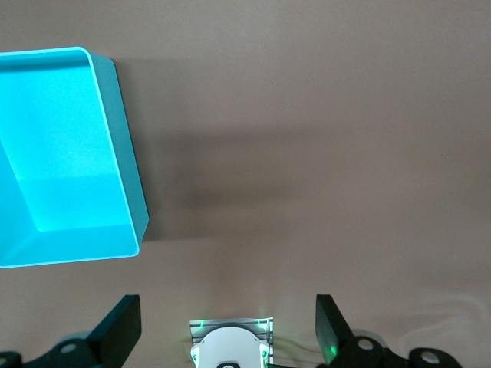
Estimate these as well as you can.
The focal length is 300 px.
<question>How much space is there between your fingertips and the bin seen at (123, 165)? Reply in plain English.</question>
<answer>Distance from the fingertips to the bin seen at (123, 165): 354 millimetres.</answer>
